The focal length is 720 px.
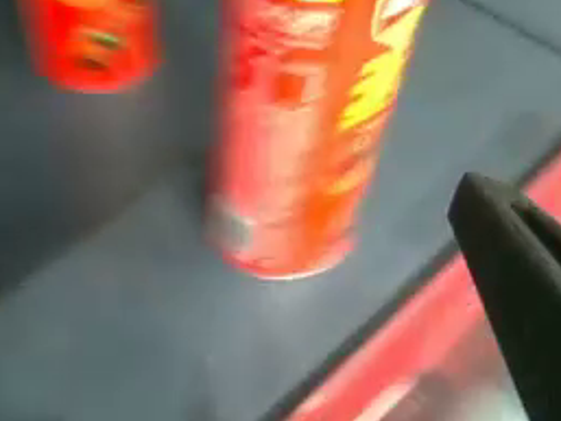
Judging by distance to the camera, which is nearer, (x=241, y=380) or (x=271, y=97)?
(x=271, y=97)

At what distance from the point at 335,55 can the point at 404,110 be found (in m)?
0.18

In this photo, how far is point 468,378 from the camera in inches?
14.46

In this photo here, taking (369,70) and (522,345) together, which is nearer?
(522,345)

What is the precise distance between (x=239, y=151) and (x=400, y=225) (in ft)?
0.38

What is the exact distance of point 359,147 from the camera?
0.28 metres

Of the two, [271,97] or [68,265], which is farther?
[68,265]

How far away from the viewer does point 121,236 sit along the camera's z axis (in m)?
0.34

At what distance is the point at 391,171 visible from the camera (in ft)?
1.26

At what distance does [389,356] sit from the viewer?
1.108 ft

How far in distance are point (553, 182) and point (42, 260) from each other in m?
0.26

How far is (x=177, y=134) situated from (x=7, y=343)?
14.3cm

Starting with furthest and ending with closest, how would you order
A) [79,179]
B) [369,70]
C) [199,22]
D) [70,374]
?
[199,22], [79,179], [70,374], [369,70]

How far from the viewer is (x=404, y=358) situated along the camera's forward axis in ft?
1.13

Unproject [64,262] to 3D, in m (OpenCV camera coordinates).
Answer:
(-0.102, 0.025, 0.326)

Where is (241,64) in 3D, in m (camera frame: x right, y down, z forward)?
(-0.014, -0.049, 0.245)

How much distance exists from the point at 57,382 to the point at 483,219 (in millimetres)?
224

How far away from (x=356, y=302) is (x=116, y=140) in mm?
146

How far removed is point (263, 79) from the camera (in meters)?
0.24

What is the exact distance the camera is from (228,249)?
1.085 feet

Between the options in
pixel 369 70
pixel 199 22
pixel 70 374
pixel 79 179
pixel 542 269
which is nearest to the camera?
pixel 542 269

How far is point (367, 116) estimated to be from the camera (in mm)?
262

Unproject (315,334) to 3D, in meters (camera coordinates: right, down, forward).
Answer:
(0.014, 0.055, 0.326)
